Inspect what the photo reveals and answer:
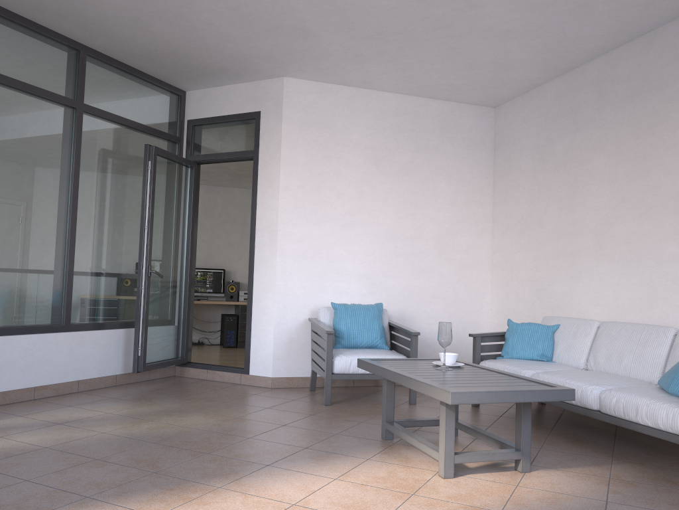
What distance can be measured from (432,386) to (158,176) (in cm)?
354

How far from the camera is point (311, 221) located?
18.3 ft

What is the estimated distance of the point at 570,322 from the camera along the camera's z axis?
468cm

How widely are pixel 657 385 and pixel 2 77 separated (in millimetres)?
5012

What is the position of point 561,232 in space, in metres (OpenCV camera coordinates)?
(1.95, -0.19, 5.14)

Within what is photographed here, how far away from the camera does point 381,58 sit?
5021 mm

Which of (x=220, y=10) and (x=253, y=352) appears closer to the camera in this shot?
(x=220, y=10)

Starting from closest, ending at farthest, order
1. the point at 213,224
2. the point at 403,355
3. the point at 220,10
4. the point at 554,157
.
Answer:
the point at 220,10, the point at 403,355, the point at 554,157, the point at 213,224

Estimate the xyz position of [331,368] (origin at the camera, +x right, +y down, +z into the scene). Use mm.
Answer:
(-66, 910, 4705)

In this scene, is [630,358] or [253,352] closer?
[630,358]

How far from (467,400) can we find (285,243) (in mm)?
3030

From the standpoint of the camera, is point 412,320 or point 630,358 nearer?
point 630,358

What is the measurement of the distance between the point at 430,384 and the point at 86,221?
3.45m

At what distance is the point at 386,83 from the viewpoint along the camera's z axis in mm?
5616

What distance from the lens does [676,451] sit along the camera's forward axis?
144 inches

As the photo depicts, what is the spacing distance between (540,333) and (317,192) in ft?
7.76

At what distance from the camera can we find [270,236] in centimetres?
549

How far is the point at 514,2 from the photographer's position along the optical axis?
13.0 ft

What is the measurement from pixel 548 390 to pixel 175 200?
398 cm

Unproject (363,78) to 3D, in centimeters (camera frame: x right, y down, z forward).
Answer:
(22, -165, 550)

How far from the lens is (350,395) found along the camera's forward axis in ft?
16.9

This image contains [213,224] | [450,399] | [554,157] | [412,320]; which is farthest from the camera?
[213,224]

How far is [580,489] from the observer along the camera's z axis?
2.88 metres
